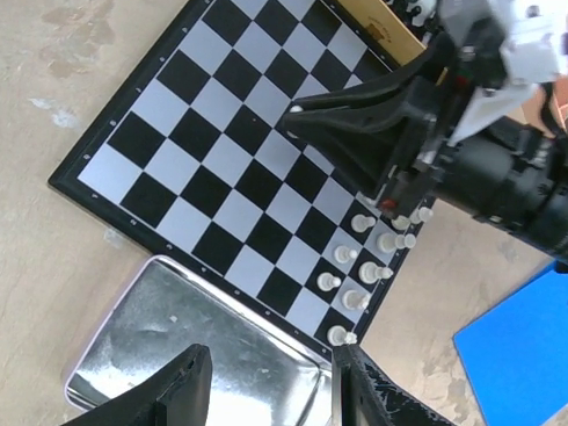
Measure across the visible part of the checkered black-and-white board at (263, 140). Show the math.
Real size ~ 24.8 cm
Edges: (144, 61), (389, 225)
Size in the image = sqrt((389 - 144)**2 + (225 - 61)**2) = 295 px
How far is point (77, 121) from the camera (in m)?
0.362
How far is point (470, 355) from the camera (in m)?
0.534
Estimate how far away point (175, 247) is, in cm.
37.8
